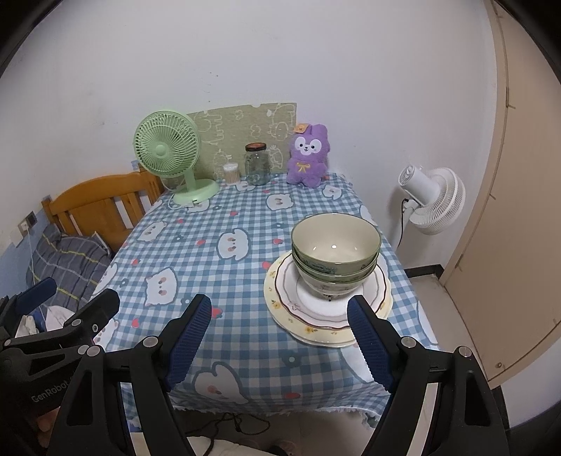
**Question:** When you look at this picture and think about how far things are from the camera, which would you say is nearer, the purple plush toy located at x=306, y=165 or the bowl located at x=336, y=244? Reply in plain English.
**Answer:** Comparing the purple plush toy located at x=306, y=165 and the bowl located at x=336, y=244, the smaller distance from the camera belongs to the bowl.

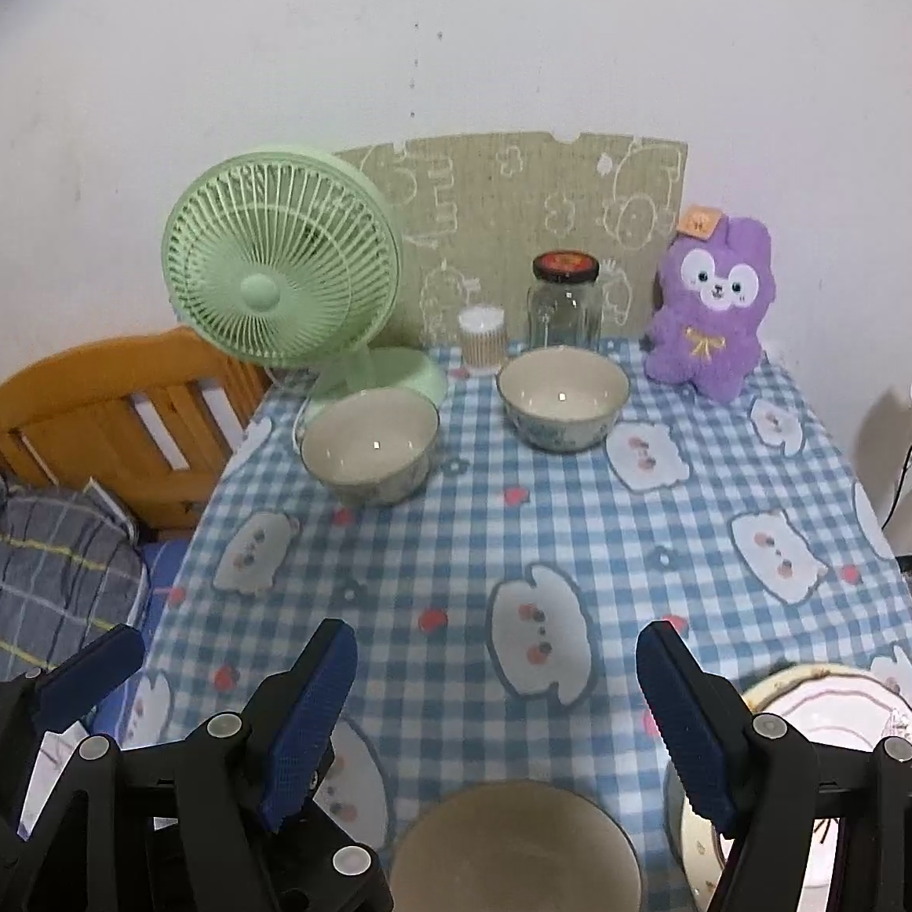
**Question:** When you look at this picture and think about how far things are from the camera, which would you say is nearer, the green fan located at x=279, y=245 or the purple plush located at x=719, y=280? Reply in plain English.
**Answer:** Comparing the green fan located at x=279, y=245 and the purple plush located at x=719, y=280, the smaller distance from the camera belongs to the green fan.

